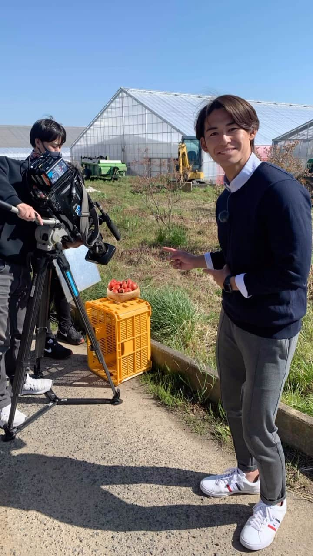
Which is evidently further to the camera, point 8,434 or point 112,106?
point 112,106

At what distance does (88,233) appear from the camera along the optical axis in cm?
259

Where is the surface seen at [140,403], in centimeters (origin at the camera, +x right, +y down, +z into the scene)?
(-12, 96, 302)

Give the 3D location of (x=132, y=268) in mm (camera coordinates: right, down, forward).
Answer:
(-358, -145, 5887)

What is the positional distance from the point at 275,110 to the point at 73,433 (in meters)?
38.1

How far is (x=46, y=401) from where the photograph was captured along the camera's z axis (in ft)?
10.2

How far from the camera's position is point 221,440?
2.59 meters

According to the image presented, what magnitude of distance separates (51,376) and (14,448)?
2.96 feet

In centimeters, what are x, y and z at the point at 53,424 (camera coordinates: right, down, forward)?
(-74, 104, 283)

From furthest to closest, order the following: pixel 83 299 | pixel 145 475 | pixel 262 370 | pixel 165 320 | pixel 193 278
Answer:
pixel 193 278 > pixel 83 299 > pixel 165 320 > pixel 145 475 > pixel 262 370

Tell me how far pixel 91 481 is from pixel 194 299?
269 cm

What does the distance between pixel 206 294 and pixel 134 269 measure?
4.46 feet

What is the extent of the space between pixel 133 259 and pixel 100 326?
9.92 feet

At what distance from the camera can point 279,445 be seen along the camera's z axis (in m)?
1.77

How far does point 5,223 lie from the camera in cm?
239

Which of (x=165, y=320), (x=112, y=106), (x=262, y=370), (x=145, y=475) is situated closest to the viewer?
(x=262, y=370)

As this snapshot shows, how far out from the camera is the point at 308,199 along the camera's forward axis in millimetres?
1471

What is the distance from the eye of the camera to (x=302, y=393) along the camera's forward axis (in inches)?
112

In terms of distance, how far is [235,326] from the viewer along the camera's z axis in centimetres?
179

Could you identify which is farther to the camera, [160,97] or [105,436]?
[160,97]

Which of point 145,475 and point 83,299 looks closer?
point 145,475

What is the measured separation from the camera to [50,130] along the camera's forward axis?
284 centimetres

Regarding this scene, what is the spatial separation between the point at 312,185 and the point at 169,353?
9.90 metres
